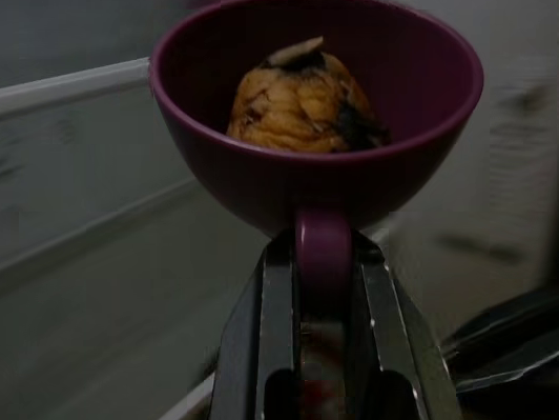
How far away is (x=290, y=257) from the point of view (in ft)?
0.289

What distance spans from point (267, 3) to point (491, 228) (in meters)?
0.276

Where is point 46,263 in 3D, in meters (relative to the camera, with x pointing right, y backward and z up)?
(-0.233, -0.436, -0.053)

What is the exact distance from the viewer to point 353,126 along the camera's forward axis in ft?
0.424

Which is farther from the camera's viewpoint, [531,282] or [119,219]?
[119,219]

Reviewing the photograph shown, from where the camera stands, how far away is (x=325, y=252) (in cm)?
8.7

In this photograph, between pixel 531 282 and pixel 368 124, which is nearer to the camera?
pixel 368 124

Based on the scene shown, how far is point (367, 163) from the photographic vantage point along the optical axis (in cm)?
8.5

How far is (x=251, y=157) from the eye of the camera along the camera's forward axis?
8.8cm

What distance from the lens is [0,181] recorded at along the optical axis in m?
0.390

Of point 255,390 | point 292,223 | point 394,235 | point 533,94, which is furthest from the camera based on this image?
point 394,235

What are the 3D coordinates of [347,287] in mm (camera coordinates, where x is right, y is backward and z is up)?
(14, -86, -16)

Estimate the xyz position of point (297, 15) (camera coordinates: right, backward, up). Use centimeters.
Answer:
(0.7, -15.2, 7.0)

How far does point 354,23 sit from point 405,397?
127 mm

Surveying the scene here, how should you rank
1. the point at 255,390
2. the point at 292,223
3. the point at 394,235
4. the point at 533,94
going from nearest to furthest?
1. the point at 255,390
2. the point at 292,223
3. the point at 533,94
4. the point at 394,235

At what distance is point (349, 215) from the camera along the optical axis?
0.102 meters

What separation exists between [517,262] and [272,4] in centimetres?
29.4

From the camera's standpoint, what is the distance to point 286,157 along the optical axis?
84 mm

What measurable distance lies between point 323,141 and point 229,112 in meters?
0.046

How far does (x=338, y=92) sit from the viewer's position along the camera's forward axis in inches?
5.22

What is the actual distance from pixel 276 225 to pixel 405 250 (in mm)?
311

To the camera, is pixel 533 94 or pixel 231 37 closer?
pixel 231 37

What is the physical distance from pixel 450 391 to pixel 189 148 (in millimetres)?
76
